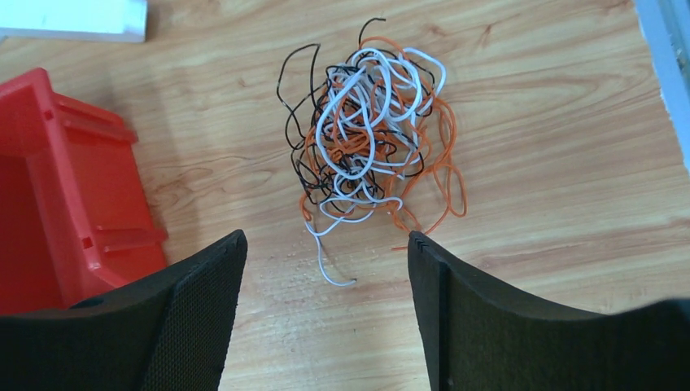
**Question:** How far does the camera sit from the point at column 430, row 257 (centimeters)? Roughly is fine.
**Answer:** Depth: 11 cm.

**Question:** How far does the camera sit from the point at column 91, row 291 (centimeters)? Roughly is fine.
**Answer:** Depth: 30 cm.

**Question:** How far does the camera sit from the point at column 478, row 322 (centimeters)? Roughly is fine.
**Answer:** Depth: 7 cm.

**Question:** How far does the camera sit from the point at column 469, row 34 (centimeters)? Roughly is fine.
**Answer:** Depth: 27 cm.

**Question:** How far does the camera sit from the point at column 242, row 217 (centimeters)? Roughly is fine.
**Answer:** Depth: 28 cm.

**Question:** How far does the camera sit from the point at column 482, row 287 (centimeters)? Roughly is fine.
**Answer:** Depth: 8 cm.

